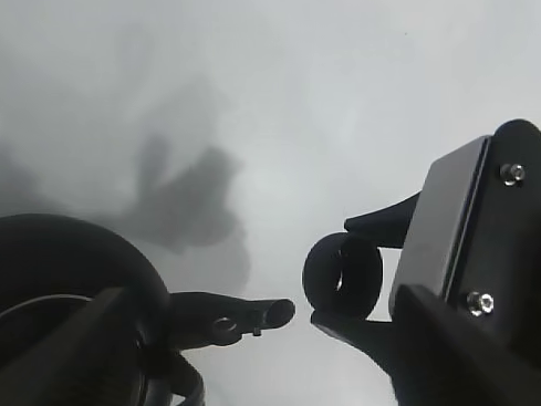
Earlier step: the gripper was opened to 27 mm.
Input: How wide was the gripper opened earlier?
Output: The gripper was opened to 27 mm.
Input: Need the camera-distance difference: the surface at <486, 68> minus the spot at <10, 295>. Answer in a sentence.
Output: The front-to-back separation from the spot at <10, 295> back to the surface at <486, 68> is 29.0cm.
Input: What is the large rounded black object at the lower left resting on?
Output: It is on a pale, whitish surface.
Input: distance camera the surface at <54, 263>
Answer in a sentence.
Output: The distance between the lens and the surface at <54, 263> is 23.2cm.
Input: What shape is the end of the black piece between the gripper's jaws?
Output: Round, like a short cylinder.
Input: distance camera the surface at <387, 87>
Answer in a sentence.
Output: Relative to the camera, the surface at <387, 87> sits at a depth of 44.2cm.
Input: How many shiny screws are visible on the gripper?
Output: There are two shiny screws.
